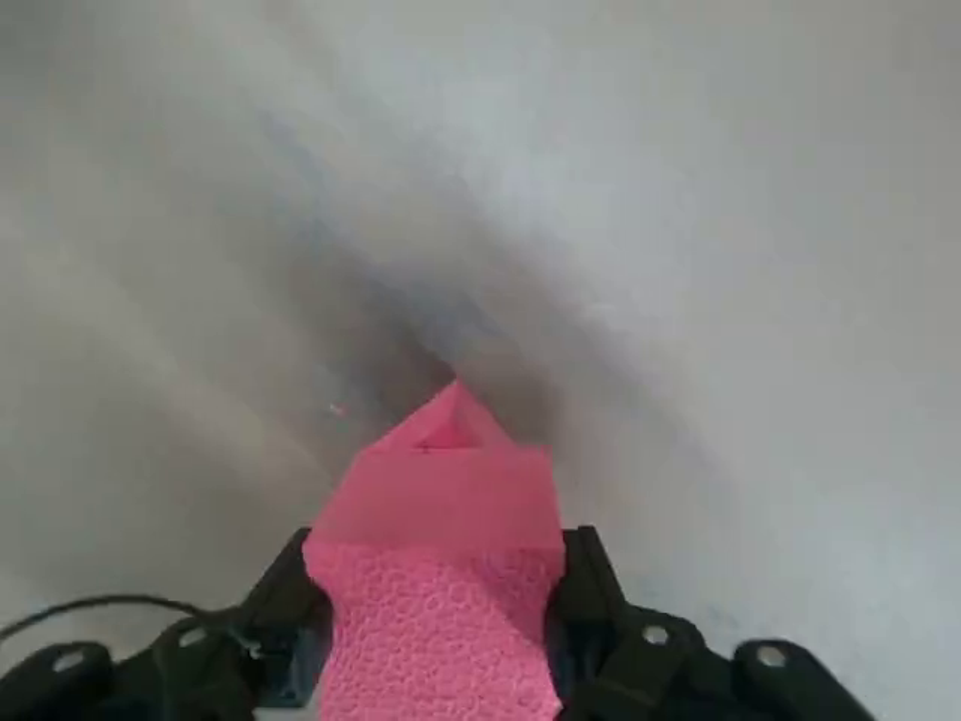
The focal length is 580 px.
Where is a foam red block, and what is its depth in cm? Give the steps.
Location: (398, 555)
Endpoints: (304, 551), (563, 551)
Apparent size = 563 - 304 = 259 px
True size ≈ 5.2 cm
Distance = focal length * true size / apparent size = 580 * 5.2 / 259 = 11.6 cm
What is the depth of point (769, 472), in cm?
25.6
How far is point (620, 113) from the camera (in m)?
0.224
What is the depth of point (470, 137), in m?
0.227
